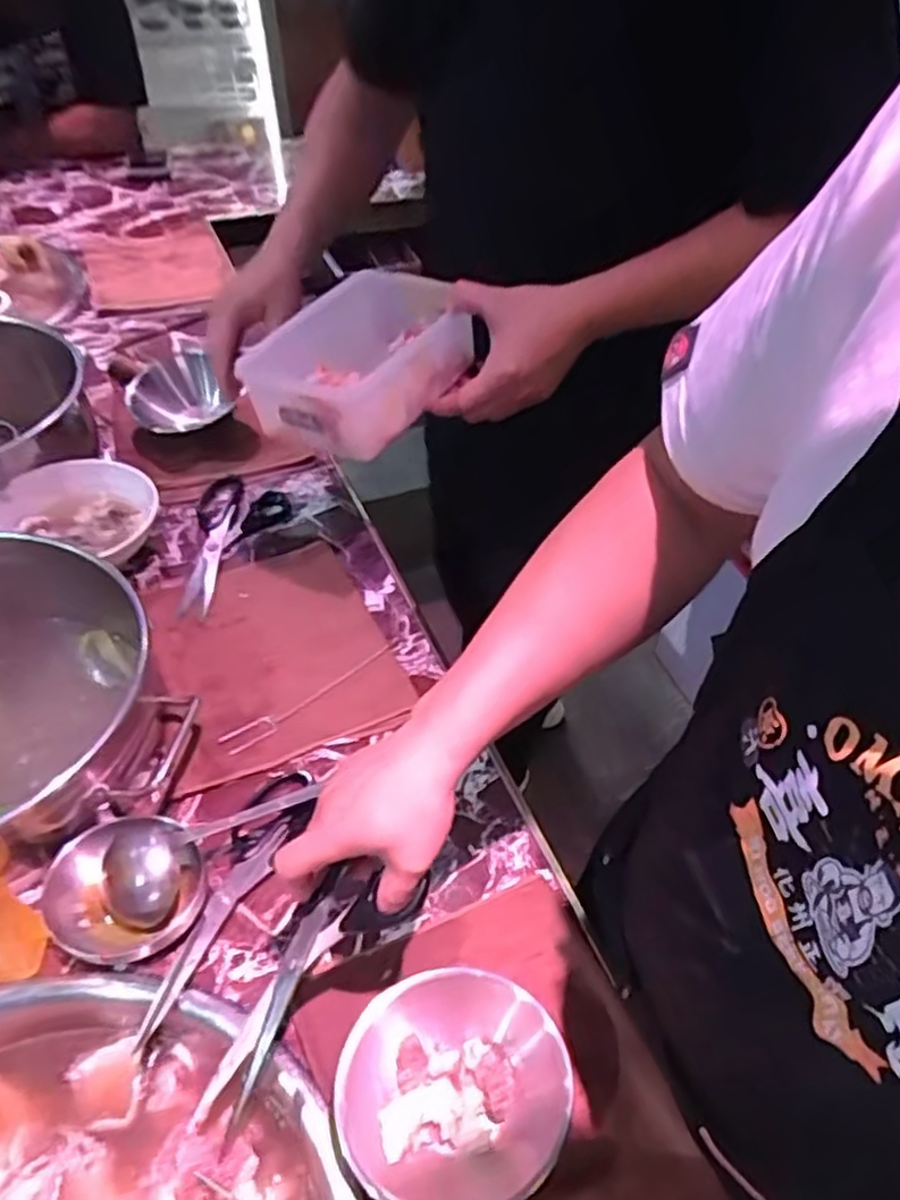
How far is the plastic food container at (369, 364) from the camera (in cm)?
69.3
